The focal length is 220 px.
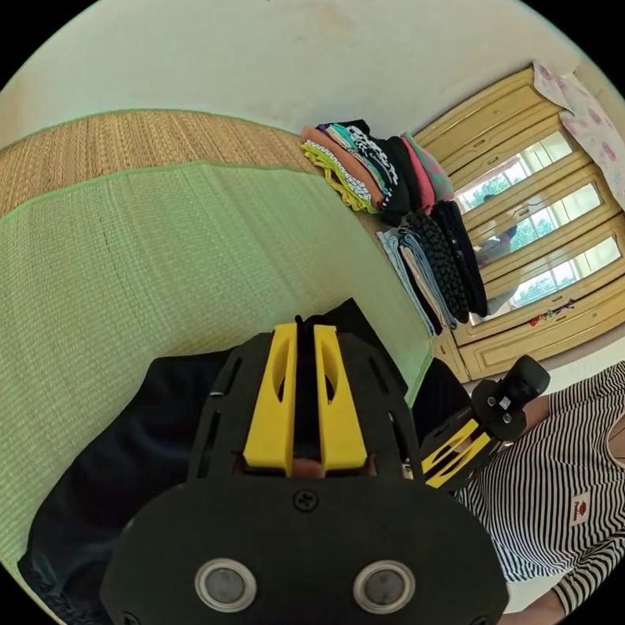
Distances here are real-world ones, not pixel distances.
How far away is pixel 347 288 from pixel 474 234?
4.500ft

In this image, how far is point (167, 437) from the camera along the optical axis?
17.2 centimetres

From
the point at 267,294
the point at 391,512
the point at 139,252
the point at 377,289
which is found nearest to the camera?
the point at 391,512

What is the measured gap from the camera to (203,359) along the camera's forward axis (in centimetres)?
22.9

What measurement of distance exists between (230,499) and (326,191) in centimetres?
77.2

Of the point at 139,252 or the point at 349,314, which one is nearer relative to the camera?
the point at 139,252

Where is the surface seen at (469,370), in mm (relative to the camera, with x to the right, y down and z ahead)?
(1345, 460, 1560)

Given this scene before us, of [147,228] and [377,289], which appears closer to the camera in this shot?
[147,228]

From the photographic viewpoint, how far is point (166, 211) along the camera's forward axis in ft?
0.950

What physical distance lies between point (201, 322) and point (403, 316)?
578mm

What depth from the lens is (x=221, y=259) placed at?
32.9 centimetres

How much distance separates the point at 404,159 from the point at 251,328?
1059 mm

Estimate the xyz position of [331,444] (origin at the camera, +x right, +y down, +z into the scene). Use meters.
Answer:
(0.006, 0.042, 0.062)

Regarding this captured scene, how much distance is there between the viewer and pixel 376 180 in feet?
2.212

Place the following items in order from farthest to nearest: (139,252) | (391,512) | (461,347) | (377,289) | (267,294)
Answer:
(461,347), (377,289), (267,294), (139,252), (391,512)

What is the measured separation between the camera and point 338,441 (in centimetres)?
6.4

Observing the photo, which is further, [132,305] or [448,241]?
[448,241]

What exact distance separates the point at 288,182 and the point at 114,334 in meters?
0.545

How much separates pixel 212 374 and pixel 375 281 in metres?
0.524

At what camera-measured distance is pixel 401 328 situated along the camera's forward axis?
0.616 m

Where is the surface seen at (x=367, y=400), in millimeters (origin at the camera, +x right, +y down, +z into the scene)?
(21, 32, 77)

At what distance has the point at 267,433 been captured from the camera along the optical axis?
65mm

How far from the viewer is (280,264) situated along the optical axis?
408 millimetres
